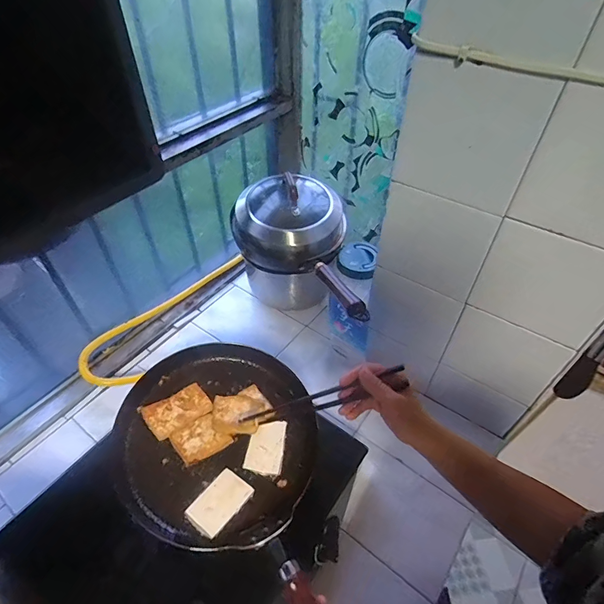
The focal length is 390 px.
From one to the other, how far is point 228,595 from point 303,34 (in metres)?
0.95

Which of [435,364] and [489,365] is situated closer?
[489,365]

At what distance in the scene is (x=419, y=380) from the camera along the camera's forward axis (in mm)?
736

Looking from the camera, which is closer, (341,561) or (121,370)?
(341,561)

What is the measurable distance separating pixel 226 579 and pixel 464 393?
477mm

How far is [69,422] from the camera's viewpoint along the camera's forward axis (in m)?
0.72

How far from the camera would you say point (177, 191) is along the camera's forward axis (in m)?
0.85

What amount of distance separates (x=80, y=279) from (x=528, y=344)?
803 millimetres

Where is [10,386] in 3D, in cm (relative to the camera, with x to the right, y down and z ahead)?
(-53.1, 15.4, 70.5)

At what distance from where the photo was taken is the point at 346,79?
0.77 metres

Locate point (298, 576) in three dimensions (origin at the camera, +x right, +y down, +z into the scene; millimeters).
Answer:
(-4, 308, 434)

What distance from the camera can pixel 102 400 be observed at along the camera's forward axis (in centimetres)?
73.8

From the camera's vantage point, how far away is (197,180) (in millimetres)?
890

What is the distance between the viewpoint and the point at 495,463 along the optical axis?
17.92 inches

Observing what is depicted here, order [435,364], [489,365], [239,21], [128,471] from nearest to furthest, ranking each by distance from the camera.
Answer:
[128,471], [489,365], [435,364], [239,21]

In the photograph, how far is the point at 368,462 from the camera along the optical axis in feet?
2.19

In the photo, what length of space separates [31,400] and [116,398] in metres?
0.16

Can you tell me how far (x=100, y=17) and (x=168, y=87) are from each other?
24.7 centimetres

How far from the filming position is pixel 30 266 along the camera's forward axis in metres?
0.69

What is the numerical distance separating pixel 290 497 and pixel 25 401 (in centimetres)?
54.1

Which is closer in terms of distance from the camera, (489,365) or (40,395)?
(489,365)

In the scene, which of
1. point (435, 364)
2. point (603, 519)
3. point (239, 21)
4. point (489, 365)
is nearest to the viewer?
point (603, 519)

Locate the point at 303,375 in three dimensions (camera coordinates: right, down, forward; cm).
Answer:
(0.3, 15.6, 81.9)
